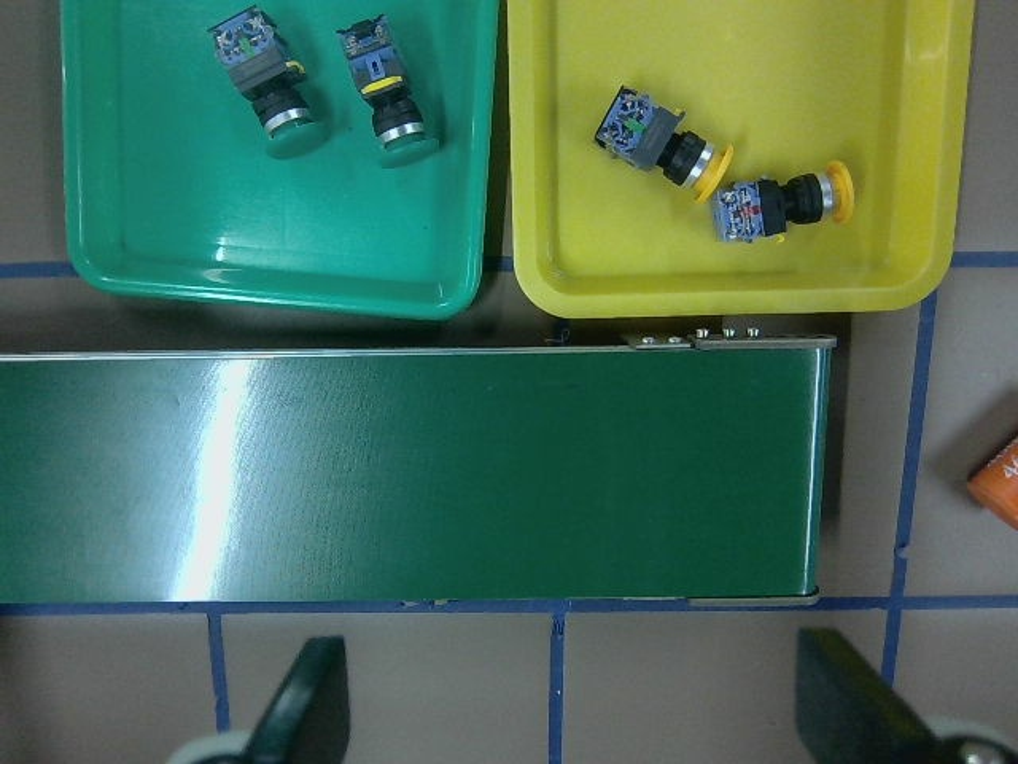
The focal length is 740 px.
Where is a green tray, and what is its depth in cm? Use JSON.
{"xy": [182, 207], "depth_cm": 46.7}
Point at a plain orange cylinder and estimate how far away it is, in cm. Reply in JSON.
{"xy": [994, 484], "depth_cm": 48.5}
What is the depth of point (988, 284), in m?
0.475
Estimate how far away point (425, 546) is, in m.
0.438
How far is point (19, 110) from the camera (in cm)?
45.6
